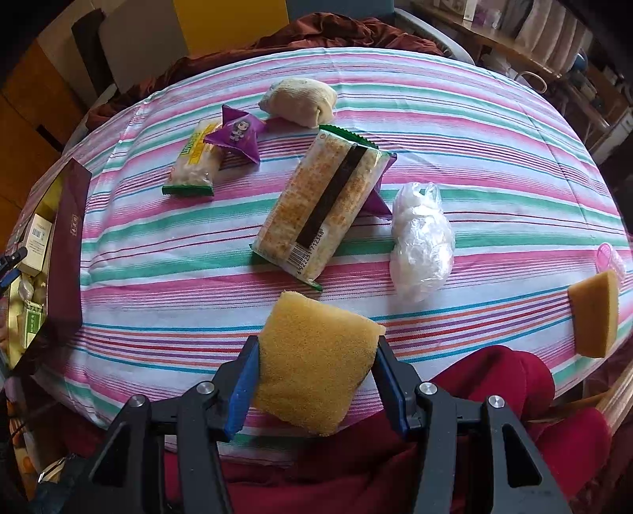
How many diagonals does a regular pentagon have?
A regular pentagon has five diagonals.

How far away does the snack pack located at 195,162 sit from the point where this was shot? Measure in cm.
18.4 centimeters

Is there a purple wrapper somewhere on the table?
Yes, there is.

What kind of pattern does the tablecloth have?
It has stripes in colours such as pink, green, blue and white.

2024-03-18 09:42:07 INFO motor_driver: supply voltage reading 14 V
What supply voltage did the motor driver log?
The motor driver logged a supply voltage of 14 V.

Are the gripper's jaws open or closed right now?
The gripper is open, with its two jaws spread apart.

